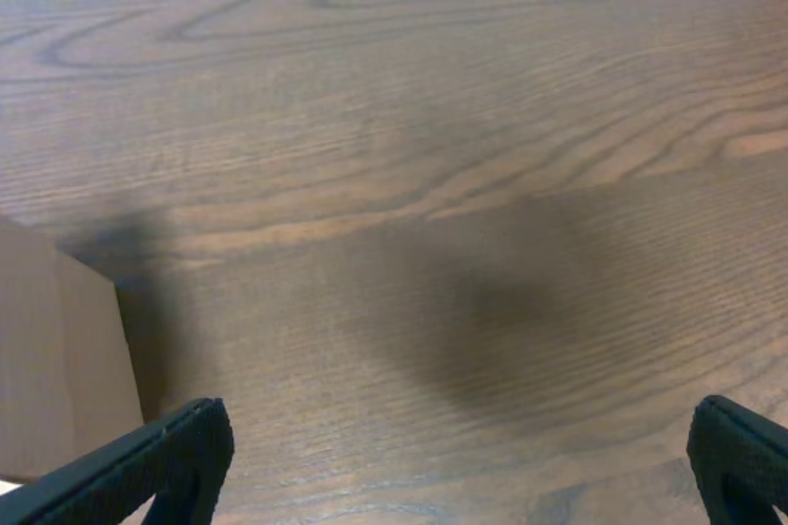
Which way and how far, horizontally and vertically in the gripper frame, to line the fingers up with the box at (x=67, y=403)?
176 millimeters left; 76 millimeters down
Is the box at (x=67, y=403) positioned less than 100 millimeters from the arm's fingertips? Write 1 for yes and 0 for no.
0
